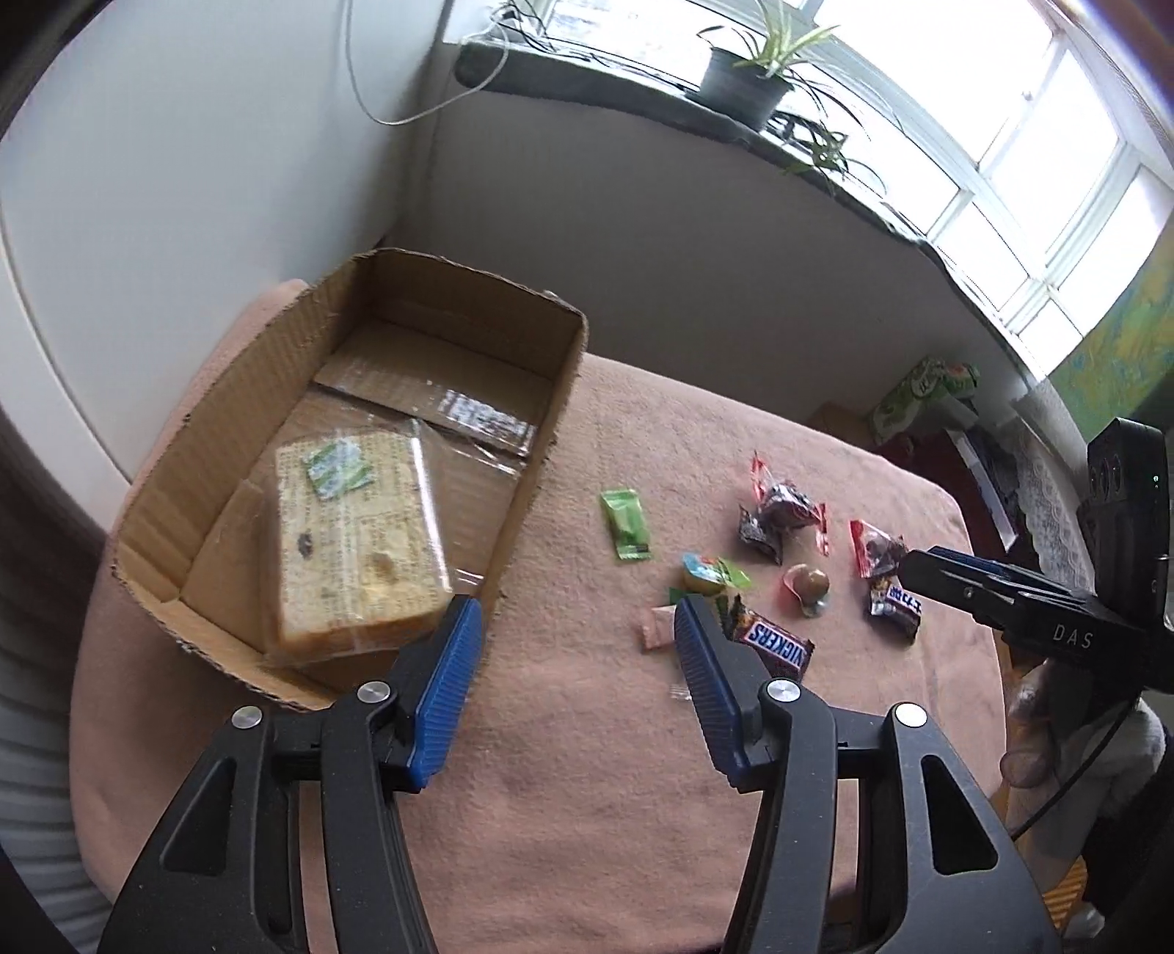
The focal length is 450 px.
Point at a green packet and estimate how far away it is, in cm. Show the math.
Position in the image: (624, 525)
Endpoints: (616, 489), (638, 560)
Size in the image = √((638 - 616)² + (560 - 489)²) = 74 px
Physical size ≈ 4.7 cm
Distance = focal length · physical size / size in the image = 450 · 4.7 / 74 = 28.6 cm
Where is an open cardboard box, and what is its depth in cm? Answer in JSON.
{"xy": [219, 410], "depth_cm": 17.2}
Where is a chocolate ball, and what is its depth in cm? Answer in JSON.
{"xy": [807, 583], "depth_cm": 28.4}
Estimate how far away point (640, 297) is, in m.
0.748
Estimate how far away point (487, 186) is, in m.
0.577
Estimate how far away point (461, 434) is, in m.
0.265
